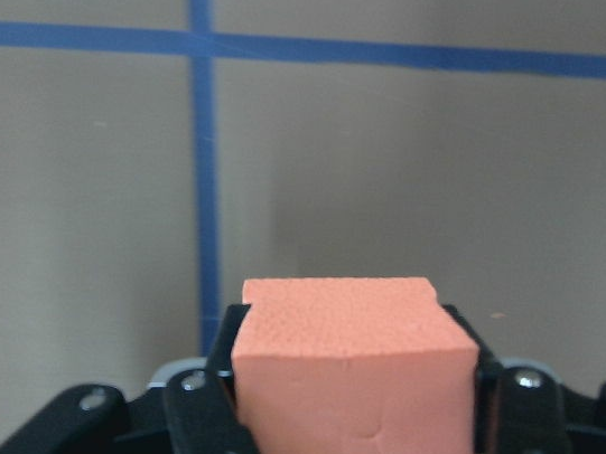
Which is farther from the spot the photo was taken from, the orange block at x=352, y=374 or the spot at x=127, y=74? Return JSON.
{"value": "spot at x=127, y=74"}
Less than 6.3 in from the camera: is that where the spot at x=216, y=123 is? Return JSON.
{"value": false}
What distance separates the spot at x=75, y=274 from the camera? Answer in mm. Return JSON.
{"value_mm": 231}
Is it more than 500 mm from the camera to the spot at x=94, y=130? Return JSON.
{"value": false}
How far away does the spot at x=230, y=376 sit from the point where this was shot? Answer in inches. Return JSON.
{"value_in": 5}
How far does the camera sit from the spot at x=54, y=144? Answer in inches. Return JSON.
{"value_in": 9}
